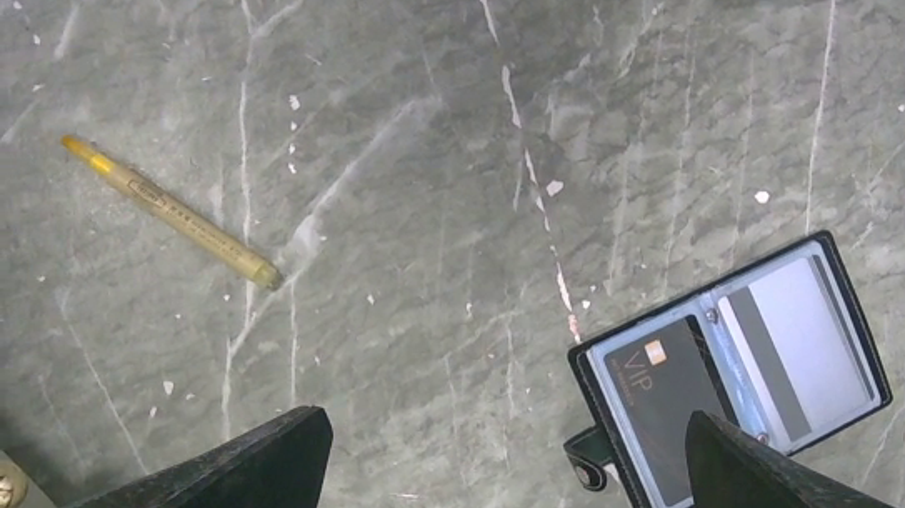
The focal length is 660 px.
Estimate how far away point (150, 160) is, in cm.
29.4
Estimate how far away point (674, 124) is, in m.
0.335
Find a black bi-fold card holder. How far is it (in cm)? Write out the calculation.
Pixel: (764, 348)
Edge pixels: (571, 459), (861, 313)
Size in pixels = sqrt((861 - 571)**2 + (459 - 313)**2) = 325 px
Real size ~ 17.4 cm
Depth = focal length * real size / size in pixels = 660 * 17.4 / 325 = 35.3 cm
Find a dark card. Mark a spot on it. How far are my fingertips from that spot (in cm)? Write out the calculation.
Where the fingertips would meet: pixel (537, 428), depth ~ 14.9 cm
Dark card: pixel (657, 367), depth ~ 33.0 cm
Forward = object depth - fingertip depth = 33.0 - 14.9 = 18.1 cm
Right of the fingertips ~ 6.2 cm
Down from the fingertips ~ -0.8 cm
Total distance = sqrt(forward**2 + right**2 + down**2) = sqrt(18.1**2 + 6.2**2 + (-0.8)**2) = 19.1 cm
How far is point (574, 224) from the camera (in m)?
0.328
